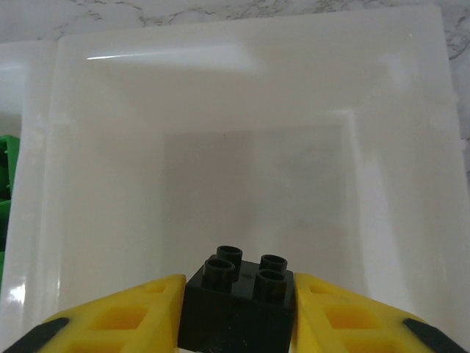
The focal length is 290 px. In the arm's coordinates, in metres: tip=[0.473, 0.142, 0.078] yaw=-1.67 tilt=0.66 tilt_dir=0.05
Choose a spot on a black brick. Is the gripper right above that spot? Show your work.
Black brick: at (242, 283)
Where the gripper would land: (236, 290)
Gap right in the image ≈ 0.003 m
Gap up in the image ≈ 0.003 m
Image right, in the arm's axes = (cos(yaw), sin(yaw)) = (cos(-1.67), sin(-1.67)) = (-0.099, -0.995)
Image up, in the arm's axes = (-sin(yaw), cos(yaw)) = (0.995, -0.099)
Move = gap right · image right + gap up · image up = 0.003 · (-0.099, -0.995) + 0.003 · (0.995, -0.099) = (0.003, -0.003) m
Goal = tip + move = (0.473, 0.142) + (0.003, -0.003) = (0.476, 0.139) m
Length of the move = √(0.003² + (-0.003)²) = 0.004 m
Lined up (within 0.02 m)? 0.004 < 0.02, so yes
